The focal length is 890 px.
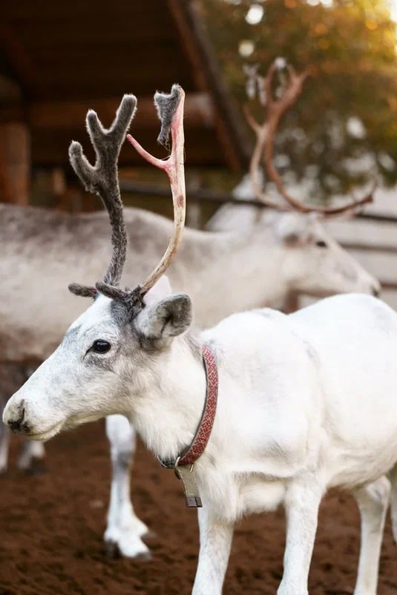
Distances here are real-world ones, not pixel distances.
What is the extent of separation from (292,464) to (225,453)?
0.68 feet

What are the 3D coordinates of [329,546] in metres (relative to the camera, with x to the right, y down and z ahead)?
(0.63, 1.21, 4.33)

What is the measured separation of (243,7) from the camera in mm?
11701

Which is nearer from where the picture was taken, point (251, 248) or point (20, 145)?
point (251, 248)

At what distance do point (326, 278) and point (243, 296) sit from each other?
591mm

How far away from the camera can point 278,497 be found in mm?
2738

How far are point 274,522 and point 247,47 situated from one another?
28.4 feet

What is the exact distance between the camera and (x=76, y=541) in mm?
4476

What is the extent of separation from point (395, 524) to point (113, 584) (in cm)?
128

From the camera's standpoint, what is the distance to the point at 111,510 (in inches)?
178

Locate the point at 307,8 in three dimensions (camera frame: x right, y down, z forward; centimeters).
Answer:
(139, -369, 1133)

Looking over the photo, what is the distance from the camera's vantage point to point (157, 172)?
1475 cm

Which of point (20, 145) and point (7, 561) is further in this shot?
point (20, 145)

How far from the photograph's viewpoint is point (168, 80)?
7.16 m

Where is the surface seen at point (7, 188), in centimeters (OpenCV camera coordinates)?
(-153, -88, 711)

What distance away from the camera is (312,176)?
14.4 meters

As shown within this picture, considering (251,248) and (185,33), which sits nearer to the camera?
(251,248)

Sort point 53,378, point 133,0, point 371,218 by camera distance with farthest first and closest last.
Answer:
1. point 371,218
2. point 133,0
3. point 53,378

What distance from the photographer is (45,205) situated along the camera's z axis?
10.7m

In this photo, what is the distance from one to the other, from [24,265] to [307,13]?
772cm

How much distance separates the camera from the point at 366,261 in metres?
15.0

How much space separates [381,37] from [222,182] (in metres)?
5.19

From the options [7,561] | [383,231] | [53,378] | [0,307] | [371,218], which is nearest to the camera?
[53,378]
